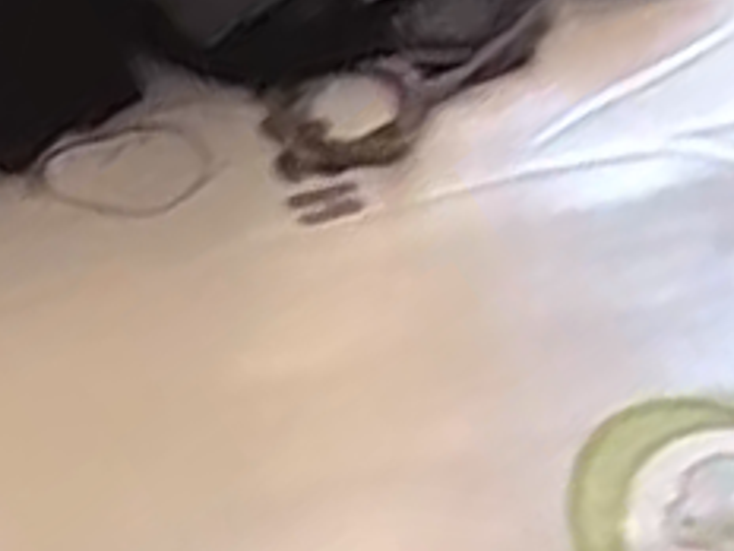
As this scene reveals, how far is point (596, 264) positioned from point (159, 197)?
0.833 feet

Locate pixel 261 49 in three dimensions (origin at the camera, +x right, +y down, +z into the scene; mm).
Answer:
(-63, -135, 1173)

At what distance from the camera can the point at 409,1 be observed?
1.228m

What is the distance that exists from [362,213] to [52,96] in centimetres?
20.2

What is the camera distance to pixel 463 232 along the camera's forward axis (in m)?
1.122

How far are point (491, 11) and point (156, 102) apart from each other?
0.222 metres

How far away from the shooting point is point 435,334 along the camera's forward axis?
1.080m

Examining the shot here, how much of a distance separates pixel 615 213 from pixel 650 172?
1.51 inches

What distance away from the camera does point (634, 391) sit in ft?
3.508

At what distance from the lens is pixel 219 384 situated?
1.062 m

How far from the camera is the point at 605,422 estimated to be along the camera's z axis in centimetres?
102.1

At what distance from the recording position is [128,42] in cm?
116.6

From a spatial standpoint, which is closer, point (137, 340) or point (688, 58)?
point (137, 340)

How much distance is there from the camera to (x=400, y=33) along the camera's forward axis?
1226mm

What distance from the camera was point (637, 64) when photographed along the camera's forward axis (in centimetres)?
125.6

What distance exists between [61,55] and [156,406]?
24.2 cm

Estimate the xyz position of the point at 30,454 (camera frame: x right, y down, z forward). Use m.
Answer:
(-0.179, 0.095, 1.028)

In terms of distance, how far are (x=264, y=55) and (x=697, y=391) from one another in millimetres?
322

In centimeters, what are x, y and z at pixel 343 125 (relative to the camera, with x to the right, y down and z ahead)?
(-1.4, -8.9, 116.9)
